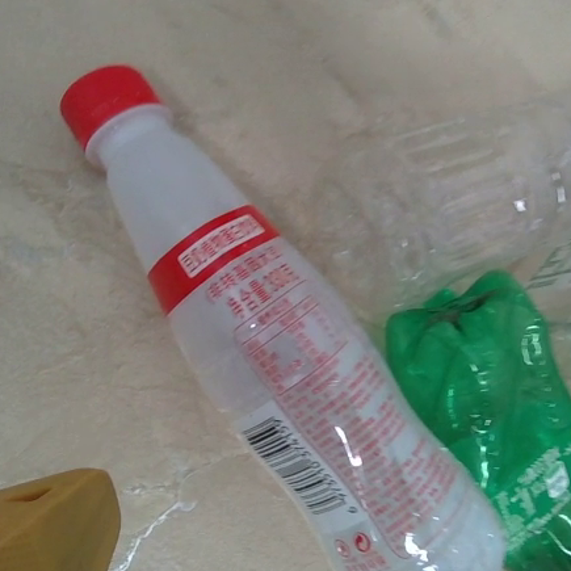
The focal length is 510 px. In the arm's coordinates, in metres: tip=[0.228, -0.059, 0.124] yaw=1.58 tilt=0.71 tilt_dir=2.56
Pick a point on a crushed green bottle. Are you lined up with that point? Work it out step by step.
Crushed green bottle: pixel (469, 356)
Going straight down, the gripper lands at: (269, 441)
Error right in the picture ≈ 0.072 m
Error up in the picture ≈ 0.025 m
Picture right, in the arm's axes = (cos(yaw), sin(yaw)) = (cos(1.58), sin(1.58)) = (-0.009, 1.000)
Picture up, in the arm's axes = (-sin(yaw), cos(yaw)) = (-1.000, -0.009)
Move = error right × picture right + error up × picture up = 0.072 × (-0.009, 1.000) + 0.025 × (-1.000, -0.009) = (-0.026, 0.072) m
Target = tip + move = (0.228, -0.059) + (-0.026, 0.072) = (0.202, 0.013) m
Distance to move = √((-0.026)² + 0.072²) = 0.077 m
Lined up (within 0.02 m)? 0.077 ≥ 0.02, so no
